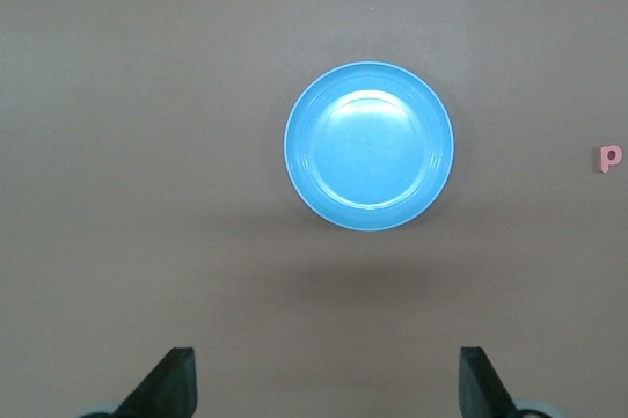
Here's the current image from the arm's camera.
The blue plate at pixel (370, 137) lies ahead of the gripper tips, along the gripper axis, by 0.382 m.
To face the blue plate head-on, the hand should translate 0.025 m right and 0.090 m up.
